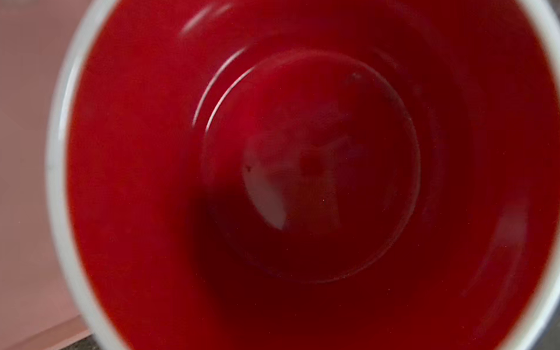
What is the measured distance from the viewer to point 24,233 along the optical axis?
21.4 cm

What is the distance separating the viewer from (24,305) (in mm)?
204

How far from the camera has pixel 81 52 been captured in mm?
63

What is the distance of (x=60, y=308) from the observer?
208mm

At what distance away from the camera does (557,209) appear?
0.201 feet

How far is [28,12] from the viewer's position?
251 millimetres

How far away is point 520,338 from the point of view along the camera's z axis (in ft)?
0.188

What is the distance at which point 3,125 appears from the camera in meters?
0.227

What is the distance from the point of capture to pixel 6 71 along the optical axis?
236 mm

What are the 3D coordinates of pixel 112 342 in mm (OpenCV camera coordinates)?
(-25, 23, 60)
